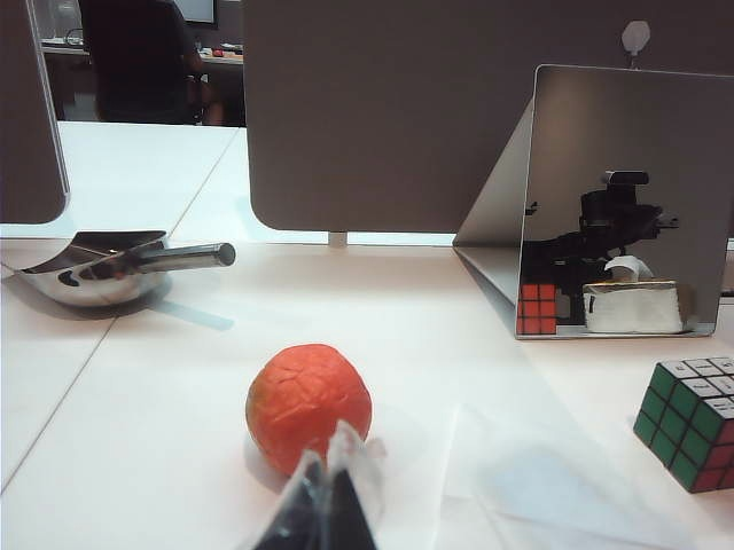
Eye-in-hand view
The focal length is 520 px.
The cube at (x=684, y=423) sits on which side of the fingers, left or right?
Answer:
right
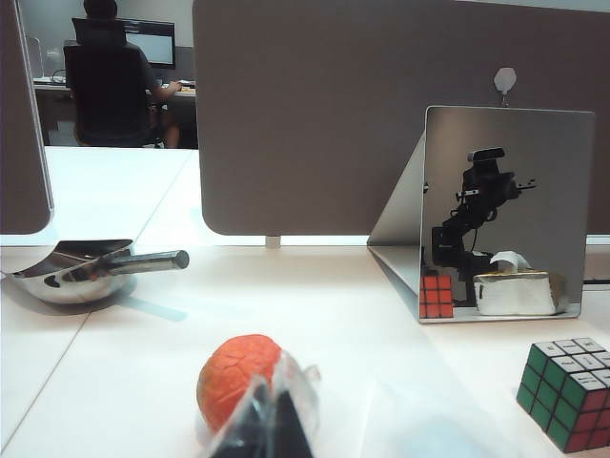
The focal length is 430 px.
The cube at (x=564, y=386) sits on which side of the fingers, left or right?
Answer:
right
